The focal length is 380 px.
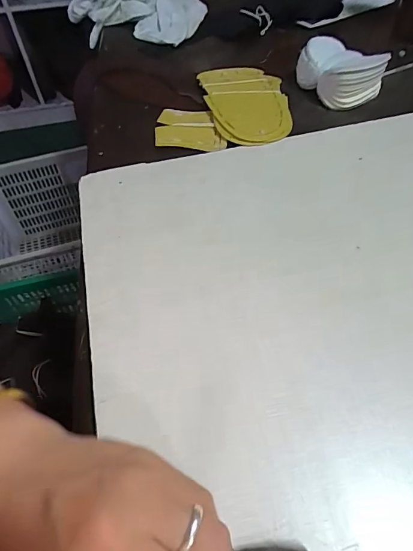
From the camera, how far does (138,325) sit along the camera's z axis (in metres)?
0.298

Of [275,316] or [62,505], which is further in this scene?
[275,316]

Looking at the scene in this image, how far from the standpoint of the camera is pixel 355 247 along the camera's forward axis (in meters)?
0.338

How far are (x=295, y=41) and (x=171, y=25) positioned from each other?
0.721 feet

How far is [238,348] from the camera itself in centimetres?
28.9

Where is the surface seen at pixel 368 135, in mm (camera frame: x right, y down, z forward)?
(190, -164, 446)

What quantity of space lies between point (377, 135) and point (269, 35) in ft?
1.187

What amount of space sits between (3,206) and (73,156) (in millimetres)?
299

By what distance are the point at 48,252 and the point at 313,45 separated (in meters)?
0.770

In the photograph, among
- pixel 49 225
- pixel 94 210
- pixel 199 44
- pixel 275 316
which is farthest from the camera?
pixel 49 225

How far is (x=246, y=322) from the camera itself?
0.300 m

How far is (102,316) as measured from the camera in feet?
0.981

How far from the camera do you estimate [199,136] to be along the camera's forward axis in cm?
45.1

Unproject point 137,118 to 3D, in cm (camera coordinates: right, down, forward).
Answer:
(-9.5, -21.6, 52.5)

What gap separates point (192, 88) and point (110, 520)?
510 mm

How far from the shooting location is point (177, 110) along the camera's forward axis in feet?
1.584

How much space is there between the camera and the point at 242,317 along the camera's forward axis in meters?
0.303

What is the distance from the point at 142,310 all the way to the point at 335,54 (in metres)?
0.446

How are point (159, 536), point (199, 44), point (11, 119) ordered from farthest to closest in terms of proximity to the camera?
point (11, 119) → point (199, 44) → point (159, 536)

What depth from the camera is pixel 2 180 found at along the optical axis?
1217 mm

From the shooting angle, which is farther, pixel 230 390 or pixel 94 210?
pixel 94 210

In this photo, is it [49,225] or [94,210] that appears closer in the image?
[94,210]

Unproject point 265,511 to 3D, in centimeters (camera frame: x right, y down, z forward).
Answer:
(3.4, 13.4, 21.6)
